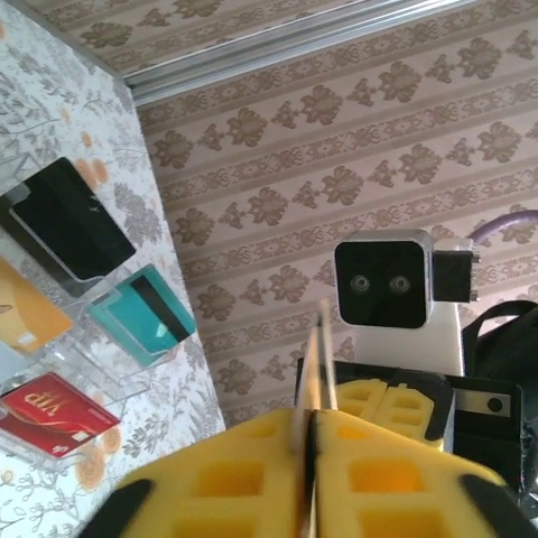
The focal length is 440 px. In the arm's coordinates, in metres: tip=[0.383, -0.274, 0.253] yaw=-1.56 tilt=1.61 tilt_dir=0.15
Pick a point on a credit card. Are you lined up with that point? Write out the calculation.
Credit card: pixel (319, 363)
Where the gripper would land if lowered vertically: left of the image
Offset right in the image ≈ -0.005 m, ignoring height (the point only appears right of the landing spot because of the viewpoint)
Offset up in the image ≈ 0.016 m
Image right, in the arm's axes = (cos(yaw), sin(yaw)) = (cos(-1.56), sin(-1.56)) = (0.011, -1.000)
Image up, in the arm's axes = (-sin(yaw), cos(yaw)) = (1.000, 0.011)
Move = offset right · image right + offset up · image up = -0.005 · (0.011, -1.000) + 0.016 · (1.000, 0.011) = (0.016, 0.005) m
Goal = tip + move = (0.383, -0.274) + (0.016, 0.005) = (0.399, -0.269) m
Length of the move = √(0.016² + 0.005²) = 0.017 m
Lined up (within 0.02 m)? 0.017 < 0.02, so yes
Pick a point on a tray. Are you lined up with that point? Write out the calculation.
Tray: pixel (3, 184)
Where the gripper would land if lowered vertically: left of the image
Offset right in the image ≈ -0.083 m, ignoring height (the point only appears right of the landing spot because of the viewpoint)
Offset up in the image ≈ 0.159 m
Image right, in the arm's axes = (cos(yaw), sin(yaw)) = (cos(-1.56), sin(-1.56)) = (0.011, -1.000)
Image up, in the arm's axes = (-sin(yaw), cos(yaw)) = (1.000, 0.011)
Move = offset right · image right + offset up · image up = -0.083 · (0.011, -1.000) + 0.159 · (1.000, 0.011) = (0.158, 0.085) m
Goal = tip + move = (0.383, -0.274) + (0.158, 0.085) = (0.541, -0.189) m
Length of the move = √(0.158² + 0.085²) = 0.179 m
Lined up (within 0.02 m)? 0.179 ≥ 0.02, so no
